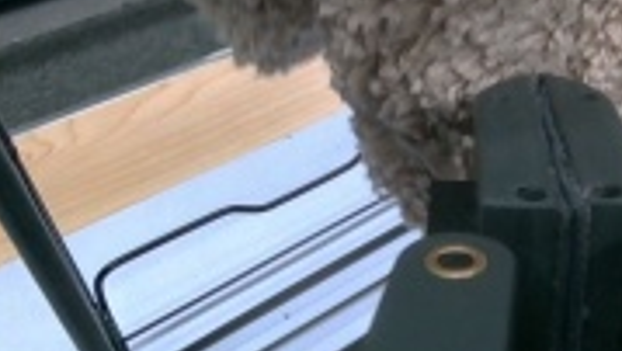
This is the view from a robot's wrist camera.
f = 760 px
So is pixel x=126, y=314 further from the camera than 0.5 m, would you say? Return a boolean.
false
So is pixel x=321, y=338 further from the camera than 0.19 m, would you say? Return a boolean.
true
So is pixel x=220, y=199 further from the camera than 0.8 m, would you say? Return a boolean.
false
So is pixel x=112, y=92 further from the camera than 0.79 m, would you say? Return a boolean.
true
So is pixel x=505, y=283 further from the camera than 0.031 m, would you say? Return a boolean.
true
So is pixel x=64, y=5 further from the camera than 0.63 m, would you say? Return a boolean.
true
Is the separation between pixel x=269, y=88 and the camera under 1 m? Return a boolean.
true
